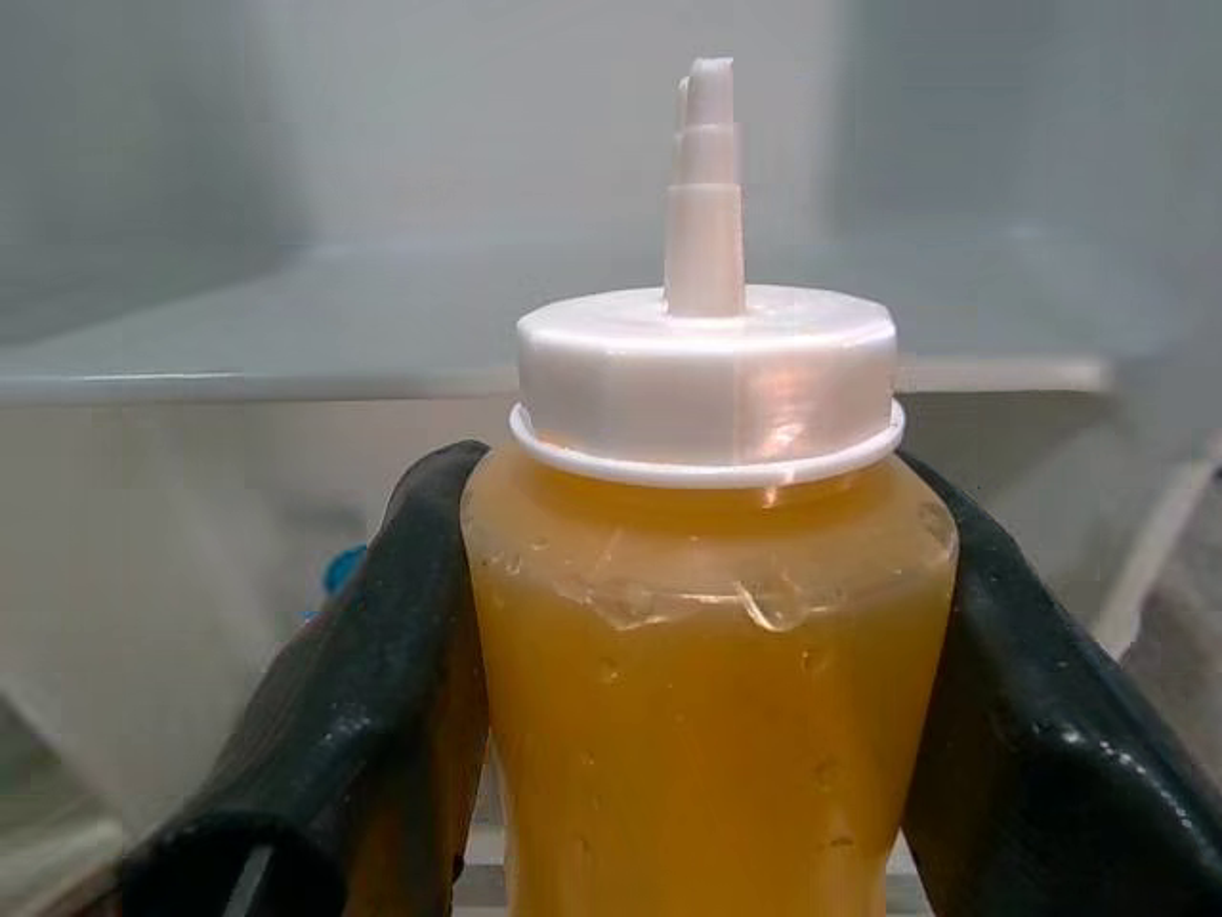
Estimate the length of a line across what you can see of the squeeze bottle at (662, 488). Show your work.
Physical span ≈ 4.0 cm
Endpoints: (468, 488), (927, 488)
Span in pixels = 927 - 468 = 459 px
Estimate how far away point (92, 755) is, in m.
0.307
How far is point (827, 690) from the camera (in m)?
0.059
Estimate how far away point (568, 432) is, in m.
0.062
